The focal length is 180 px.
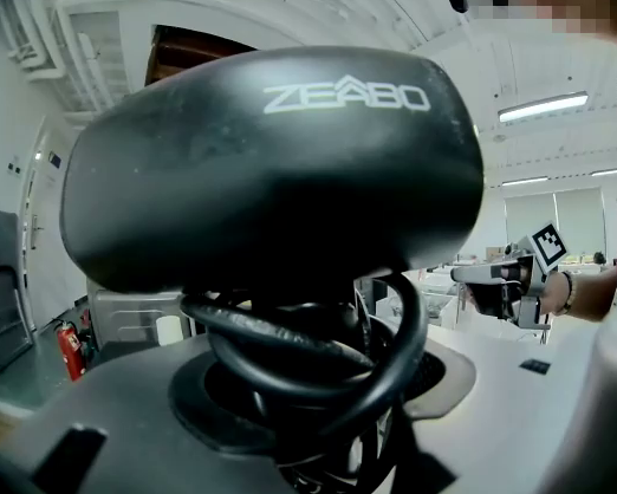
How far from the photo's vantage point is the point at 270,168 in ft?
0.22

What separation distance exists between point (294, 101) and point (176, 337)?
2.528 ft

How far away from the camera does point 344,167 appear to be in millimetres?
67

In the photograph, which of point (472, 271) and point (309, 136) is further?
point (472, 271)

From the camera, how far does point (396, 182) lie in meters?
0.07

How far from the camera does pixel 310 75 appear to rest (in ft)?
0.20

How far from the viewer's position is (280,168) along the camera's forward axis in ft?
0.22

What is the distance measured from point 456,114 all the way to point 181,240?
0.501 feet

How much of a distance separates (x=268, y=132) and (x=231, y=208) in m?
0.04

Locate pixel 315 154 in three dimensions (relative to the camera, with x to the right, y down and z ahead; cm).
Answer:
(0.2, -3.7, 6.6)

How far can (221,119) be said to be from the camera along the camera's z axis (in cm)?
6.4

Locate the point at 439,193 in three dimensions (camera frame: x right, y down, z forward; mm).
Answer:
(61, -25, 69)

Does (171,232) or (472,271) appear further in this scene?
(472,271)

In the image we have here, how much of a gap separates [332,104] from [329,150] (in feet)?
0.07

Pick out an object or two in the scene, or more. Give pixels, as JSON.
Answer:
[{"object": "coiled cord", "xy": [305, 351]}]

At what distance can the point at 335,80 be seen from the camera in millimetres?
62

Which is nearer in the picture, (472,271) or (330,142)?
(330,142)

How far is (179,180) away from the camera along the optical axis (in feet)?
0.22
